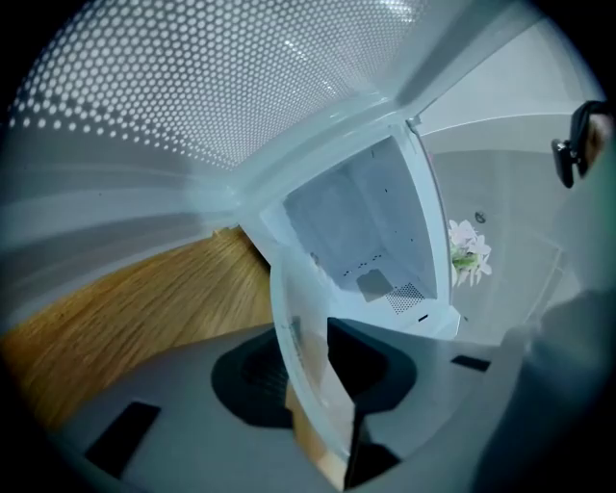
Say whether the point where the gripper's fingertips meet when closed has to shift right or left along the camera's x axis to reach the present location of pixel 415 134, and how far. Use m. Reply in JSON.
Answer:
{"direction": "right", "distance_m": 0.110}

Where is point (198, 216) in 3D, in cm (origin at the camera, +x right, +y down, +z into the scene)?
(-6.9, -1.9, 7.8)

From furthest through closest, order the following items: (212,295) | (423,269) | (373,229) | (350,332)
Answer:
1. (373,229)
2. (423,269)
3. (212,295)
4. (350,332)

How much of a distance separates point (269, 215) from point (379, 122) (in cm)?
14.7

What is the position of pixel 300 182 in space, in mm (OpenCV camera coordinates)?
(-8, -65, 139)

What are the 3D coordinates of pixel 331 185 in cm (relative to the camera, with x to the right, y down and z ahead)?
(6.0, -16.1, 36.0)

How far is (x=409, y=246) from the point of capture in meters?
0.280

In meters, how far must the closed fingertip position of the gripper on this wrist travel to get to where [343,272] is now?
0.351

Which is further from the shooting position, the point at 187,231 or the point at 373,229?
the point at 373,229

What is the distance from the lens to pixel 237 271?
149 mm

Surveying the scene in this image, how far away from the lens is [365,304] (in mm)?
301

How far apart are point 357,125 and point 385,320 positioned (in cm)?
30.3

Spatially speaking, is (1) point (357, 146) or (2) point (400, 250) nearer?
(1) point (357, 146)

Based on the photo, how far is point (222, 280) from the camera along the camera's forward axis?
125 mm

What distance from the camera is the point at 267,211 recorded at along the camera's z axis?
0.536 ft

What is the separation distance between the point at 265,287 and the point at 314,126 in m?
0.179

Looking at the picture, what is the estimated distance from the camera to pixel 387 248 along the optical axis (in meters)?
0.394

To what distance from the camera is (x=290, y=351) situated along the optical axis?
0.076 meters

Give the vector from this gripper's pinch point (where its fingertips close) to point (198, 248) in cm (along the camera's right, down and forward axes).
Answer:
(-10.7, -5.2, 0.3)

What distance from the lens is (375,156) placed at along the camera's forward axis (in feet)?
0.596

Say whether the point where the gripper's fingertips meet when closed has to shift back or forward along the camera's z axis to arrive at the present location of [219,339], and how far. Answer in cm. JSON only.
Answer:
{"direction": "back", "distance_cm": 4.9}

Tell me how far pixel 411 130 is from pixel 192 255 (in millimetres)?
251

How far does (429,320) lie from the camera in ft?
0.706

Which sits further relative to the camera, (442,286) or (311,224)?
(311,224)

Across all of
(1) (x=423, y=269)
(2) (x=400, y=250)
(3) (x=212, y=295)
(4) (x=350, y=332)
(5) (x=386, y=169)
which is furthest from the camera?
(2) (x=400, y=250)

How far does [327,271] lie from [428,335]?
300 millimetres

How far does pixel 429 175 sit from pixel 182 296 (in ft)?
0.874
